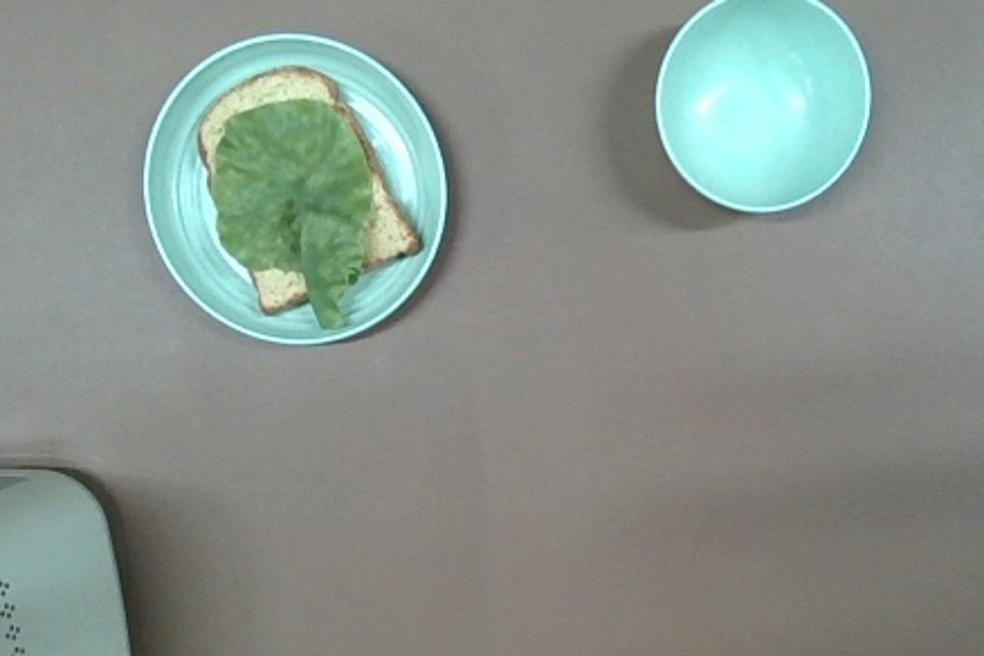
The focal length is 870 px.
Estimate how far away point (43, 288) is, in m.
0.604
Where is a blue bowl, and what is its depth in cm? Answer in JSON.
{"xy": [764, 90], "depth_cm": 58.2}
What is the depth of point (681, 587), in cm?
64.7
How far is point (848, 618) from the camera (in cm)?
65.3
